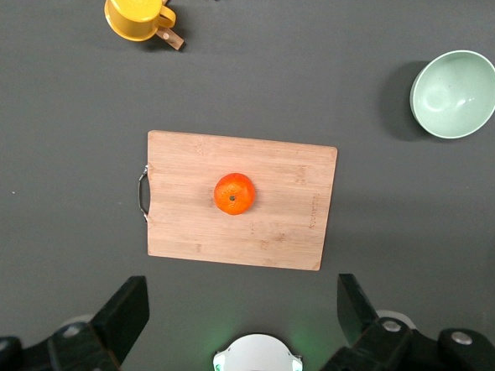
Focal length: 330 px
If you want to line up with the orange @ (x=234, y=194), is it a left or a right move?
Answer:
left
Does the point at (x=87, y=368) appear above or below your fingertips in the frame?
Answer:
below
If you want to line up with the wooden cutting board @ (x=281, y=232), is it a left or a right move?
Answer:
right
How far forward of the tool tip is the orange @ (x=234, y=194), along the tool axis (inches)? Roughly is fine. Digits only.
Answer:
14
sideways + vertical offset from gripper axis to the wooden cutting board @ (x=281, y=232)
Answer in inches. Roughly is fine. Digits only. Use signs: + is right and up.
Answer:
(2, -3)
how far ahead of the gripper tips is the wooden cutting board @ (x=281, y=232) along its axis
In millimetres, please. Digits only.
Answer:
431
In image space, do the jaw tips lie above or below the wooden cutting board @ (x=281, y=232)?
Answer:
below
